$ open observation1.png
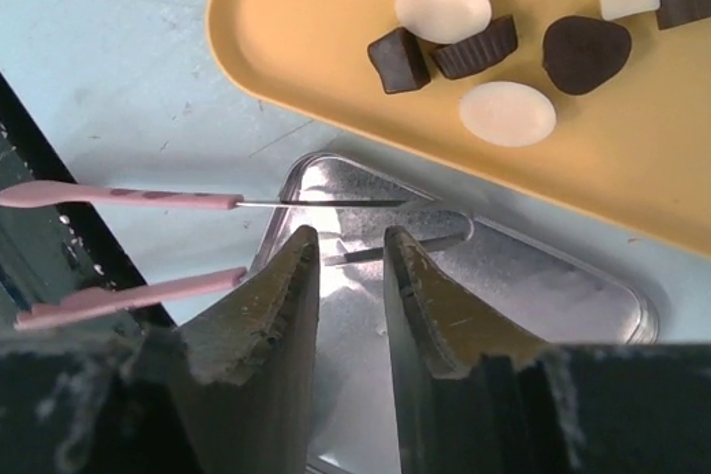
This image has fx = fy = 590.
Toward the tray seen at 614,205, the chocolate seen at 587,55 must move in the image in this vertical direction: down.
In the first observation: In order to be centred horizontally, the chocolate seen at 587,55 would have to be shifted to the left.
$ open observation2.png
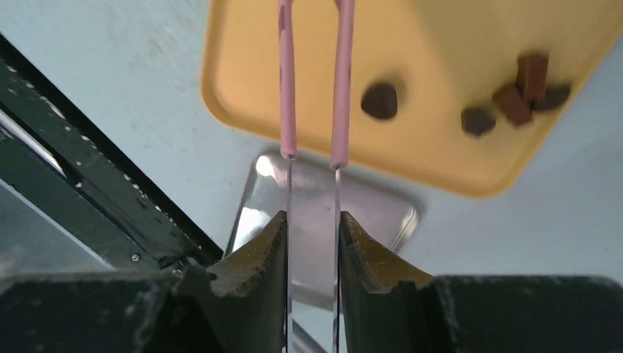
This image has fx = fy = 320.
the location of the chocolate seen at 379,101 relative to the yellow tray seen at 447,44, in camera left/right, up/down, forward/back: 5.5 centimeters left, 4.6 centimeters down and 0.5 centimeters forward
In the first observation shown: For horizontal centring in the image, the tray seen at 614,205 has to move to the left.
